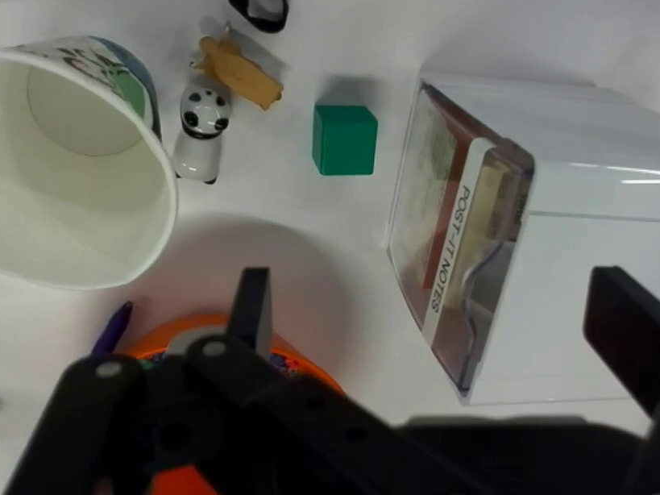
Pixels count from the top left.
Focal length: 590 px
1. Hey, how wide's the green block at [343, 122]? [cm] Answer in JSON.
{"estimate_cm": 3.3}
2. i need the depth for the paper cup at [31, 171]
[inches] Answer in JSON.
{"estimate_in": 10.5}
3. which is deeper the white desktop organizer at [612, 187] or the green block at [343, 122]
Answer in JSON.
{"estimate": "green block"}
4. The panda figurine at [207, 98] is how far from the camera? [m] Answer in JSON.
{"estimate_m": 0.300}
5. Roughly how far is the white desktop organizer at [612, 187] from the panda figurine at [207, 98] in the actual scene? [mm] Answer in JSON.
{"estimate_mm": 190}
